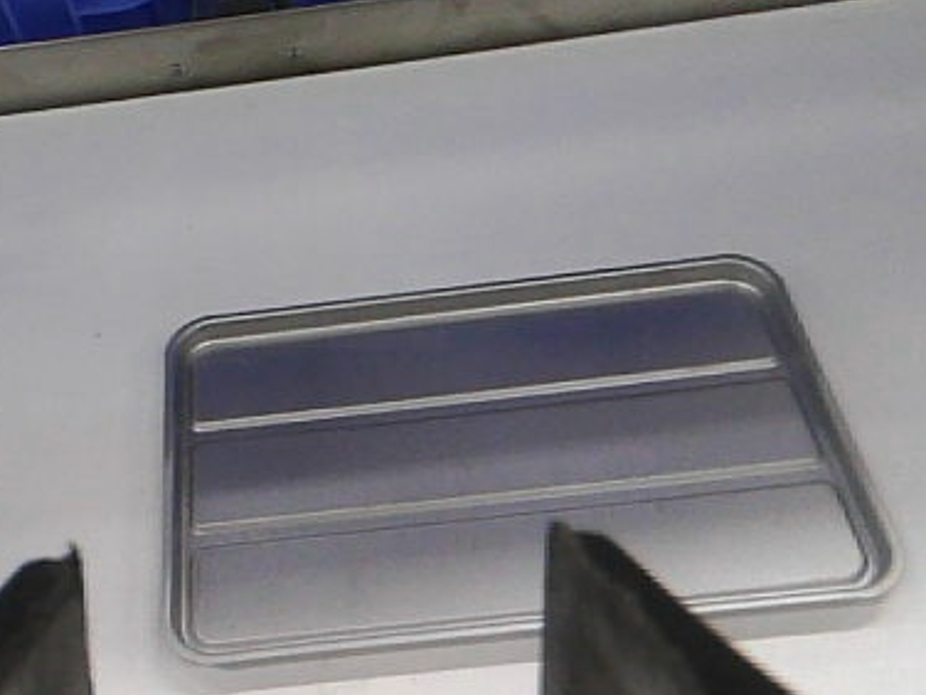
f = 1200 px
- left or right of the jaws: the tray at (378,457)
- Right.
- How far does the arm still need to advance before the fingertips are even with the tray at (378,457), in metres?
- 0.288 m.
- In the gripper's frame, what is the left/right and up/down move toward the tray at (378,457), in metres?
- 0.029 m right, 0.132 m down.
